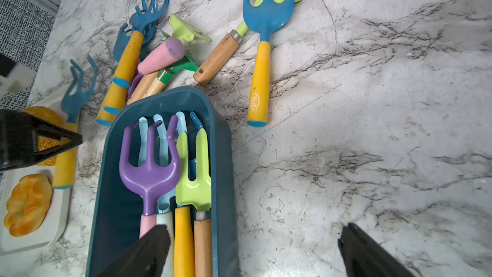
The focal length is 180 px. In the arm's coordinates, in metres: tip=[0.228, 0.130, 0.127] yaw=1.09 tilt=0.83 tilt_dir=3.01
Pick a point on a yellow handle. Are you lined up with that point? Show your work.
Yellow handle: at (258, 104)
Going straight down, the gripper lands at: (293, 214)
Error right in the picture ≈ -0.030 m
Error up in the picture ≈ 0.116 m
Picture right, in the arm's axes = (cos(yaw), sin(yaw)) = (cos(1.09), sin(1.09)) = (0.462, 0.887)
Picture up, in the arm's axes = (-sin(yaw), cos(yaw)) = (-0.887, 0.462)
Move = error right × picture right + error up × picture up = -0.030 × (0.462, 0.887) + 0.116 × (-0.887, 0.462) = (-0.117, 0.027) m
Goal = tip + move = (0.228, 0.130) + (-0.117, 0.027) = (0.111, 0.157) m
Distance to move = √((-0.117)² + 0.027²) = 0.120 m
Lined up (within 0.02 m)? 0.120 ≥ 0.02, so no
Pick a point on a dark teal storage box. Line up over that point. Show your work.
Dark teal storage box: at (118, 208)
Going straight down, the gripper lands at: (293, 214)
Error right in the picture ≈ -0.215 m
Error up in the picture ≈ 0.002 m
Picture right, in the arm's axes = (cos(yaw), sin(yaw)) = (cos(1.09), sin(1.09)) = (0.462, 0.887)
Picture up, in the arm's axes = (-sin(yaw), cos(yaw)) = (-0.887, 0.462)
Move = error right × picture right + error up × picture up = -0.215 × (0.462, 0.887) + 0.002 × (-0.887, 0.462) = (-0.101, -0.190) m
Goal = tip + move = (0.228, 0.130) + (-0.101, -0.190) = (0.127, -0.060) m
Distance to move = √((-0.101)² + (-0.190)²) = 0.215 m
Lined up to begin with (within 0.02 m)? 0.215 ≥ 0.02, so no
